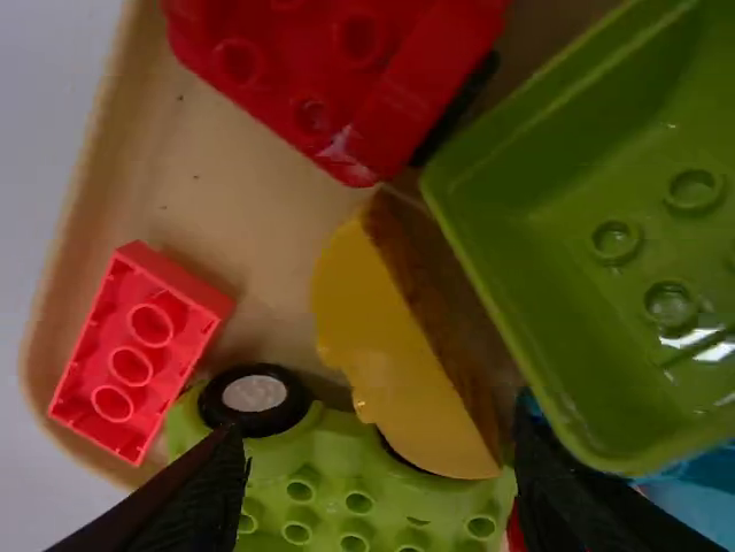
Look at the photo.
Query: In this picture, how far from the camera is point (317, 232)?
a. 0.032 m
b. 0.062 m
c. 0.119 m
Result: c. 0.119 m
Query: How far would I have to move to get from point (563, 437) to point (325, 33) in a straight line?
a. 0.043 m
b. 0.023 m
c. 0.012 m
d. 0.080 m
Result: d. 0.080 m
Query: Which is farther from the spot the photo was taken from, point (223, 353) or point (325, 33)?
a. point (223, 353)
b. point (325, 33)
Result: a. point (223, 353)
Query: Is it point (448, 403) or point (30, 397) that's closer to the camera?
a. point (448, 403)
b. point (30, 397)
Result: a. point (448, 403)
Query: I need the actual distance from point (30, 397) to point (223, 353), not the on-screen one.
a. 0.062 m
b. 0.119 m
Result: a. 0.062 m
Query: Say whether point (563, 437) is located less than 0.03 m from the camera that shot this.
a. Yes
b. No
Result: b. No
Query: Check whether the distance from the camera to point (338, 409) is below 0.2 m.
a. No
b. Yes
Result: b. Yes
